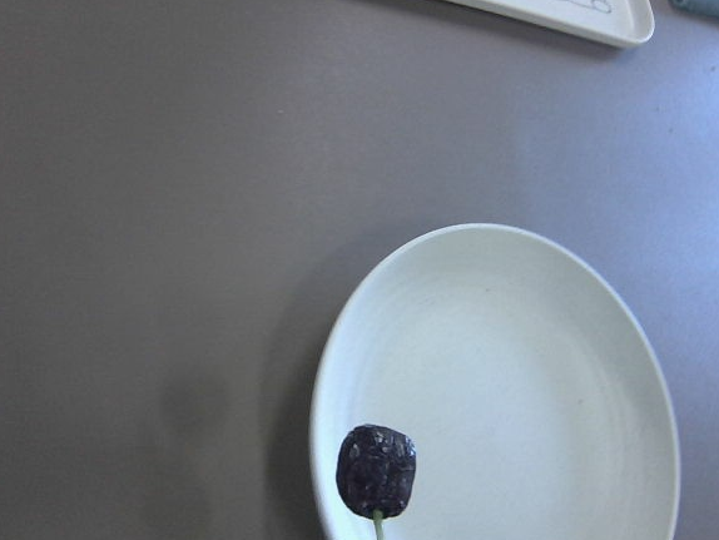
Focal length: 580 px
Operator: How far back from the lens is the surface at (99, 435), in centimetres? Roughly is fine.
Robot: About 23 centimetres.
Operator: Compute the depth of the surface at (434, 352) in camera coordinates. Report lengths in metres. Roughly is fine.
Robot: About 0.30 metres.
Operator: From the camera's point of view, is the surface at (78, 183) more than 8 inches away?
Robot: Yes.
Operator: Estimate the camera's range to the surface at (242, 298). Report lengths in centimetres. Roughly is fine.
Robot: About 27 centimetres.
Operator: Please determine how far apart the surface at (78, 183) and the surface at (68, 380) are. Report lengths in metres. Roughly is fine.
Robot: About 0.09 metres.
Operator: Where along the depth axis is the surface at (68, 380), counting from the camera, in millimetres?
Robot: About 237 millimetres.
